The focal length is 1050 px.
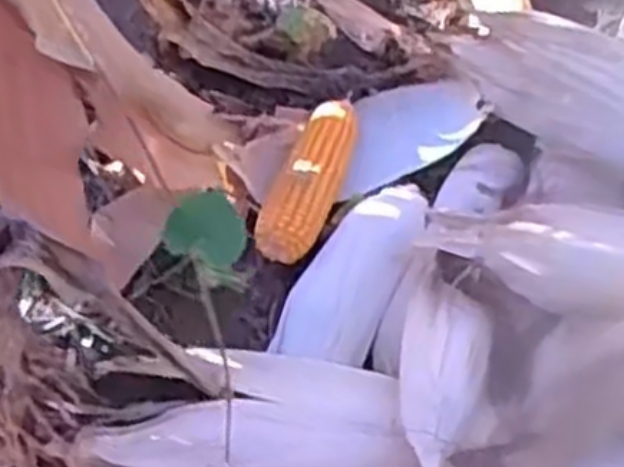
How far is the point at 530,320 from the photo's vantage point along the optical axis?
71.0 cm

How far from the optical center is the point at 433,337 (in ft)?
2.181

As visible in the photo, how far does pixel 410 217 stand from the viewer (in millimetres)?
751

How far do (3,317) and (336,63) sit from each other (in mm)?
436

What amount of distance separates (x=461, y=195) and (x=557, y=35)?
133 millimetres

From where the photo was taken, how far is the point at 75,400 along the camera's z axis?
63.0cm

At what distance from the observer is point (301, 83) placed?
872 millimetres

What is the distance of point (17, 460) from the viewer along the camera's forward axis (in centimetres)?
63.6

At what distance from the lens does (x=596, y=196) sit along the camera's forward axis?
2.476 ft

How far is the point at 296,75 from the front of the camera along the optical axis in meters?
0.873

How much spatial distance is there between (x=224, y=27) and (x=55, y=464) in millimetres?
389

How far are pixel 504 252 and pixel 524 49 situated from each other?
0.165 meters

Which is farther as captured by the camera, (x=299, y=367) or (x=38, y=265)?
(x=299, y=367)

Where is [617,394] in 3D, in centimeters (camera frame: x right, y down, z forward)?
(18.8, 10.0, 63.7)

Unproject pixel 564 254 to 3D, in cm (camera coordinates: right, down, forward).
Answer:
(16.7, 1.4, 68.8)

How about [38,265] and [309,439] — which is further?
[309,439]

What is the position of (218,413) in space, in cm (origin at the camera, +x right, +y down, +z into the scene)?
(-6.0, 11.7, 67.4)

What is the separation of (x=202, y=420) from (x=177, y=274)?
0.404 feet

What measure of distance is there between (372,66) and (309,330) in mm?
279

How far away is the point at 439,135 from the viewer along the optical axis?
32.24 inches
